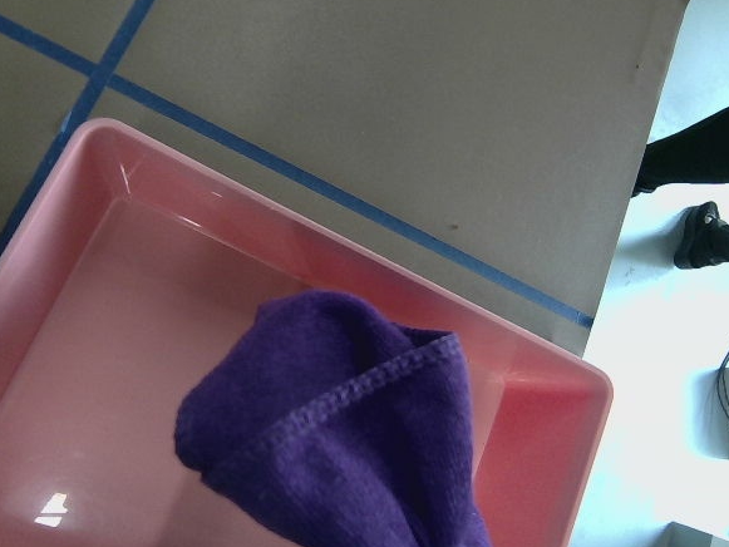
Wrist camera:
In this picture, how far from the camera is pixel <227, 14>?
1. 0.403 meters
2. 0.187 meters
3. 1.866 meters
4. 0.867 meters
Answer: 1
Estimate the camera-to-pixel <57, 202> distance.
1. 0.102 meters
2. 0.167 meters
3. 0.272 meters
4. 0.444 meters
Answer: 3
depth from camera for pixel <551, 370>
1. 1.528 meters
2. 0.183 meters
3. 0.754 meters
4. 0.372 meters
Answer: 4
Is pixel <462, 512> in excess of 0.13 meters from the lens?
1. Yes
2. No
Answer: 1
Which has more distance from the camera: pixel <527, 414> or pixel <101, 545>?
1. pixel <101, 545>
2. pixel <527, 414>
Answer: 2
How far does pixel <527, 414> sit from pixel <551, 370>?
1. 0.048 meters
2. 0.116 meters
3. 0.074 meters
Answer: 1
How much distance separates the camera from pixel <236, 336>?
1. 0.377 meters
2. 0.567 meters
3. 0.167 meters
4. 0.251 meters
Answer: 1
